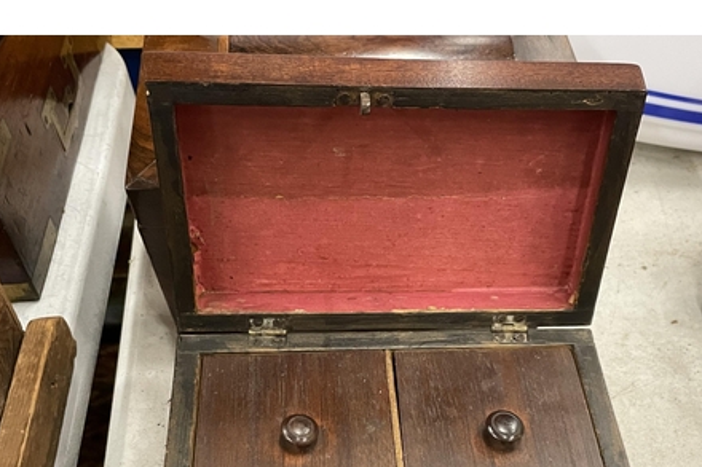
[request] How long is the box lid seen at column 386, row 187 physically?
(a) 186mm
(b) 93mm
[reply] (a) 186mm
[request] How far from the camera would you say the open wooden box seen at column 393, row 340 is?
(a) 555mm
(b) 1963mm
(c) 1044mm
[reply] (a) 555mm
